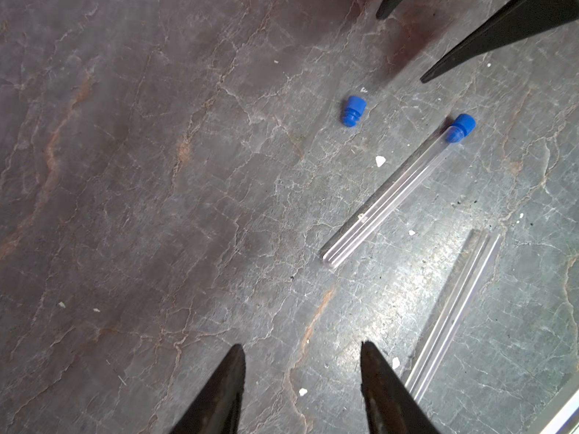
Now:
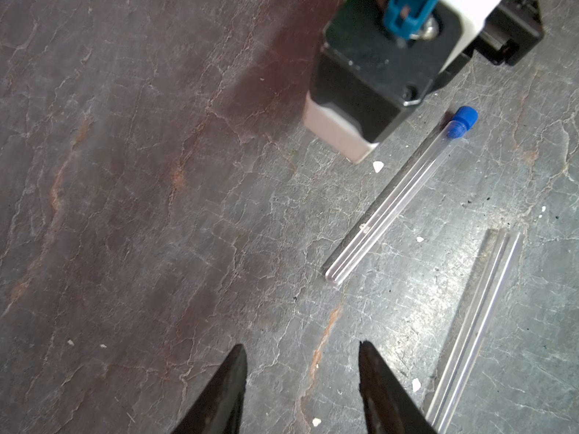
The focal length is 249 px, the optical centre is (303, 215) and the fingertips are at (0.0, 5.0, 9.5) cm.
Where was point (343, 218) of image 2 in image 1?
[343, 206]
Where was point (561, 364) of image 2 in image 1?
[520, 352]
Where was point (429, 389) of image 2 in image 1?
[406, 367]
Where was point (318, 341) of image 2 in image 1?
[311, 319]
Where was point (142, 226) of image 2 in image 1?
[144, 195]
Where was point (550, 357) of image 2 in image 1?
[511, 345]
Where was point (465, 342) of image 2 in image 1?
[442, 328]
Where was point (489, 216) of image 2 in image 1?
[474, 217]
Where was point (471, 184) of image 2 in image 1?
[461, 187]
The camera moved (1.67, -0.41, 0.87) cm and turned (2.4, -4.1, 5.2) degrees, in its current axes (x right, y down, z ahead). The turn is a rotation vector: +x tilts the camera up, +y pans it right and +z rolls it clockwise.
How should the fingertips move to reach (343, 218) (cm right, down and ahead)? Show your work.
Match in image 1: (343, 206)
Lens distortion: small
Corrected for the turn = (343, 206) rotated by (-2.4, 4.1, -5.2) degrees = (361, 212)
Parallax in x = 361 - 343 = 18 px
Pixels from centre = 361 - 303 = 58 px
Depth = (focal length * move right - pixels from centre * move ahead) / parallax = (249 * 1.67 - 58 * 0.87) / 18 = (415.83 - 50.46) / 18 = 365.37 / 18 = 20.3 cm
Right of the camera = (x - centre x) * depth / focal length = (343 - 303) * 20.3 / 249 = 3.3 cm
Down from the camera = (y - centre y) * depth / focal length = (218 - 215) * 20.3 / 249 = 0.2 cm
Offset = (right, down, depth) - fingertips = (3.3, 0.2, 20.3) - (0.0, 5.0, 9.5) = (3.3, -4.8, 10.8) cm
Between the fingers? no
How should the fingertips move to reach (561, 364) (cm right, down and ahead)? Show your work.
Match in image 1: (520, 352)
Lens distortion: small, but non-square pixels can throw off triangulation
Depth ~ 18.1 cm
Right of the camera ~ 18.9 cm
Down from the camera ~ 10.2 cm
Offset = (right, down, depth) - fingertips = (18.9, 10.2, 18.1) - (0.0, 5.0, 9.5) = (18.9, 5.2, 8.6) cm
Between the fingers? no
